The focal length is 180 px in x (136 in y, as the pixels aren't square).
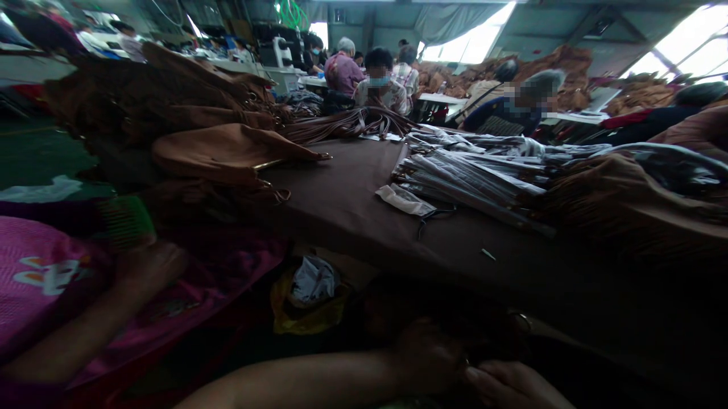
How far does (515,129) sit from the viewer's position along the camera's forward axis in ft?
3.908

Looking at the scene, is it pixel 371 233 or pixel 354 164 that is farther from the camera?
pixel 354 164

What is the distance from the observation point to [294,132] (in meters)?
0.738

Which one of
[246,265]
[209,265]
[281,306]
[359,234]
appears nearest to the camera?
[359,234]

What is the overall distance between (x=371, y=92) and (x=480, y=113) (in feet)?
2.593

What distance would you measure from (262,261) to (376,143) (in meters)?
0.713

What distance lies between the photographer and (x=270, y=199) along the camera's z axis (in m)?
0.423

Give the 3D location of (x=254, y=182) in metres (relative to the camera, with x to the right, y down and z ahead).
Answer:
(-0.256, -0.061, 0.408)

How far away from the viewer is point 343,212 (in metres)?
0.414

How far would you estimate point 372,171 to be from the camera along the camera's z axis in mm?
577

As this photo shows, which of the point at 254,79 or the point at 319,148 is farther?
the point at 254,79

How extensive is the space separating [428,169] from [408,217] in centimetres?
21.6

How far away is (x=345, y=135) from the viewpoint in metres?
0.768

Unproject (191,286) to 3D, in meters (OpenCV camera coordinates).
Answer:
(-0.385, 0.245, 0.393)

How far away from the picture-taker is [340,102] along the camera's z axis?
40.75 inches

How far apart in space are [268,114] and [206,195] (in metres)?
0.474

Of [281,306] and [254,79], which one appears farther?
[254,79]

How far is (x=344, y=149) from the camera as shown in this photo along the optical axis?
0.692 meters

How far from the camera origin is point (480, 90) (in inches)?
68.06

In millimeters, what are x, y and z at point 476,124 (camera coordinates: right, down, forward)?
(790, -738, 1261)

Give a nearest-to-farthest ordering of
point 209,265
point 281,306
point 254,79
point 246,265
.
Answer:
1. point 209,265
2. point 246,265
3. point 281,306
4. point 254,79

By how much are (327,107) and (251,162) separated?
2.752 ft

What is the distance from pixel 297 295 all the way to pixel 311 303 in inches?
2.72
